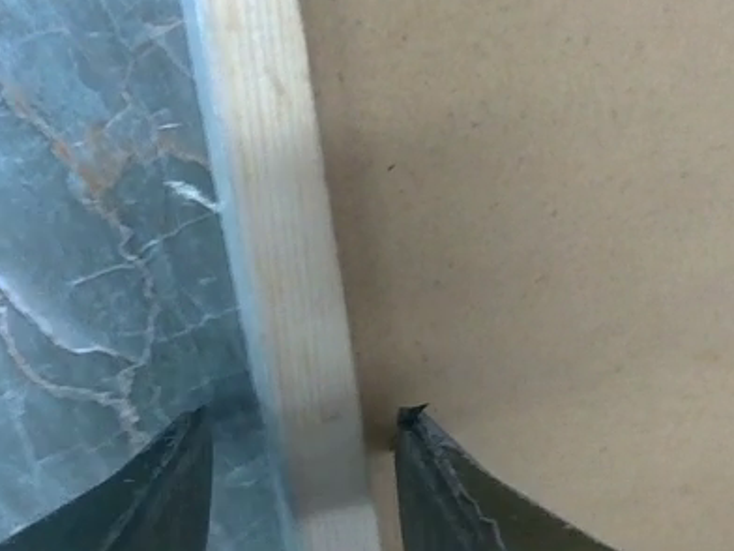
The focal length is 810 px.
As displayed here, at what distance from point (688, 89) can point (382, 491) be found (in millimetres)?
99

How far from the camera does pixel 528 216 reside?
160 mm

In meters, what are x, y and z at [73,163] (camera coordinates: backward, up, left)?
(-0.134, 0.019, 0.049)

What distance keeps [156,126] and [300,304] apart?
39mm

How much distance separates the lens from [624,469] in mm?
183

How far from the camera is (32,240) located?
0.134 m

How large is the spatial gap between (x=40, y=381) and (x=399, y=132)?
0.078 meters

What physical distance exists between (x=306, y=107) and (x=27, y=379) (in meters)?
0.068

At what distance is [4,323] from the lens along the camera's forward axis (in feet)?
0.446

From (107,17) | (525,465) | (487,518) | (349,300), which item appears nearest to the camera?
(487,518)

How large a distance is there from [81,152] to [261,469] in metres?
0.068

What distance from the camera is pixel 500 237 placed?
0.159 metres

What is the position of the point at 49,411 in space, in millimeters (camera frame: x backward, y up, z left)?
(-142, -25, 58)

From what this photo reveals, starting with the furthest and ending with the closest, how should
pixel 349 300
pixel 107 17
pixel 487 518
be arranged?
pixel 349 300
pixel 107 17
pixel 487 518

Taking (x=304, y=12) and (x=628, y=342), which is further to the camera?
(x=628, y=342)

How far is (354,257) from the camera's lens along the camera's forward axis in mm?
151

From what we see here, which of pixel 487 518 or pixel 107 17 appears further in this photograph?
pixel 107 17

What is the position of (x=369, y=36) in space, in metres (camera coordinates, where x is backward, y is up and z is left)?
(-0.142, 0.040, 0.000)

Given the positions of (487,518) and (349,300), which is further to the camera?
(349,300)

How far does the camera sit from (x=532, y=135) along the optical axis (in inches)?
6.15

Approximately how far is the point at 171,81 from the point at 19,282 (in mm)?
43

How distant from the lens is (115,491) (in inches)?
3.84

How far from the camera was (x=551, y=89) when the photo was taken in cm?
15.5
